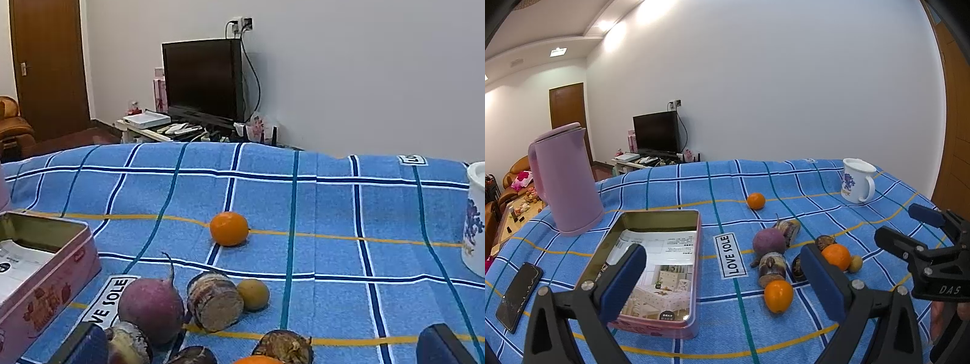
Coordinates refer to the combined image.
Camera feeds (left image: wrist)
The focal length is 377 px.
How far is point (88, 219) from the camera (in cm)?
45.1
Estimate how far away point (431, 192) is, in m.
0.418
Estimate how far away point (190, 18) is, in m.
2.156
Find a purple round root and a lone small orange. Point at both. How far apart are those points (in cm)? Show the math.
Purple round root: at (150, 311), depth: about 24.7 cm
Lone small orange: at (228, 228), depth: about 38.8 cm
Difference in the image plane: about 6.9 cm
Depth difference = 38.8 - 24.7 = 14.1 cm
Distance = sqrt(difference in the image plane^2 + depth difference^2) = sqrt(6.9^2 + 14.1^2) = 15.7 cm
